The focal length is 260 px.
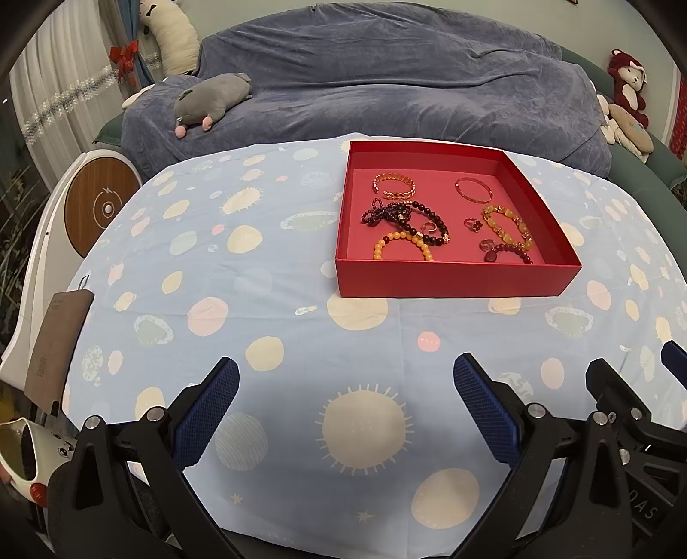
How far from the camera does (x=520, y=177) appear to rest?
28.2cm

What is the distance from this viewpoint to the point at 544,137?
689 millimetres

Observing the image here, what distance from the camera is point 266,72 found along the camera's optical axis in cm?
101.6

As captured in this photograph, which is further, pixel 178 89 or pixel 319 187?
pixel 178 89

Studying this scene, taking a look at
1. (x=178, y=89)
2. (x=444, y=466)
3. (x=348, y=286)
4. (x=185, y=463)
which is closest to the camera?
(x=185, y=463)

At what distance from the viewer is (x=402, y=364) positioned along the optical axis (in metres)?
0.197

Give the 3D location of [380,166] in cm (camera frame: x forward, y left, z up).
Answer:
(37.3, -5.5, 17.0)

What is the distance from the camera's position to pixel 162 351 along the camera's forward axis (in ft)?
0.705

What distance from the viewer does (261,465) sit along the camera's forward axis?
0.153 meters

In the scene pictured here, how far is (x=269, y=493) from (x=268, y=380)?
3.69 inches

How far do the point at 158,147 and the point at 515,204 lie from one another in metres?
1.248

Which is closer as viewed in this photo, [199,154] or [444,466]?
[444,466]

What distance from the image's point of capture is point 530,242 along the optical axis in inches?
10.01

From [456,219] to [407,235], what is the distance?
0.249ft

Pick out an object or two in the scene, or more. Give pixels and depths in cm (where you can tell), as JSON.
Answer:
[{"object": "gold cuff", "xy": [394, 186], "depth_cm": 34.7}, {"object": "yellow bead bracelet", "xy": [507, 226]}, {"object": "red tray", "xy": [455, 282], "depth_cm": 21.0}, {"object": "thin pink bangle", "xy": [473, 189]}, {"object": "small flower ring", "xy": [473, 224]}, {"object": "dark bead string", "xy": [404, 215]}]

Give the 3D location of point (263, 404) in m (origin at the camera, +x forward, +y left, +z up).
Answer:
(0.184, 0.063, -0.098)

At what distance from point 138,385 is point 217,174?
0.390m

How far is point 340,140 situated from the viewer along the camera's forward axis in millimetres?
466
